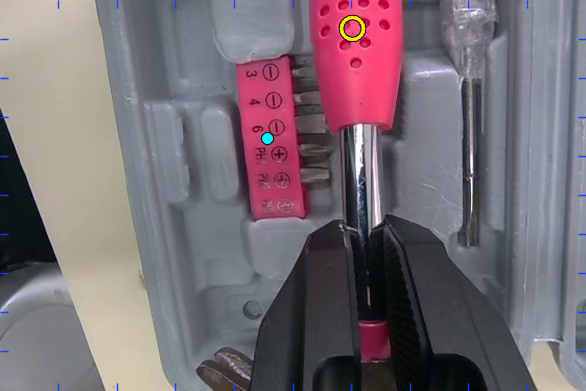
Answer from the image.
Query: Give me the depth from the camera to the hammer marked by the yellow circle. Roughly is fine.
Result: ~9 cm.
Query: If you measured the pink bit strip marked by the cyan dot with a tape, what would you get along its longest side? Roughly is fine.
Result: ~5 cm.
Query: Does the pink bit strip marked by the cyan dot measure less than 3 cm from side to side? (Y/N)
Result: Y.
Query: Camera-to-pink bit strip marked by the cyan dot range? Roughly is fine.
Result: ~12 cm.
